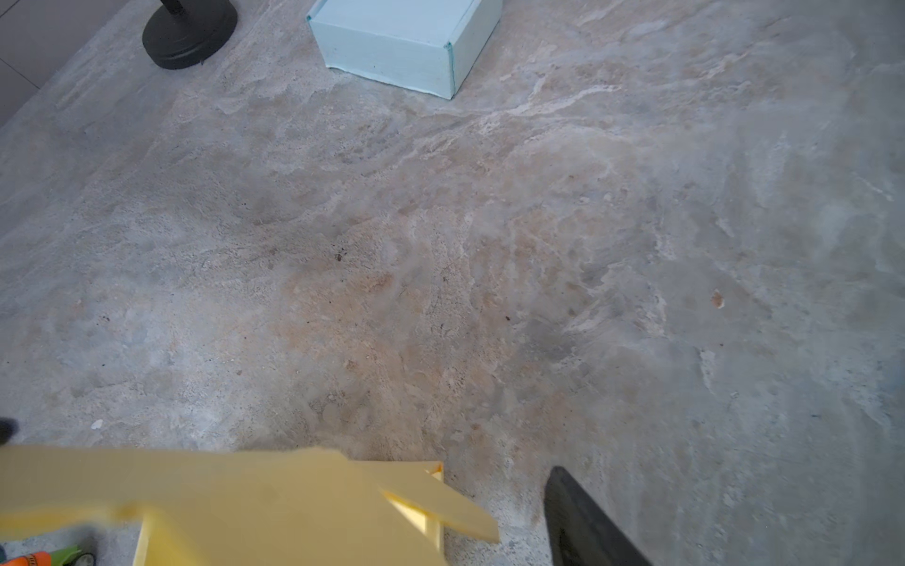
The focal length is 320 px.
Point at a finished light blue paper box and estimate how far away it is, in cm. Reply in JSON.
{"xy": [410, 44], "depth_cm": 26.6}
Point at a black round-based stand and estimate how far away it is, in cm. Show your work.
Position in the image: (190, 28)
Opposite edges: (143, 34), (231, 34)
Size in pixels = 231 - 143 = 88 px
Physical size ~ 10.3 cm
Depth = focal length * physical size / size in pixels = 320 * 10.3 / 88 = 37.5 cm
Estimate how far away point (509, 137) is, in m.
0.267
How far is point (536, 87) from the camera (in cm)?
28.0
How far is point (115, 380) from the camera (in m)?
0.253
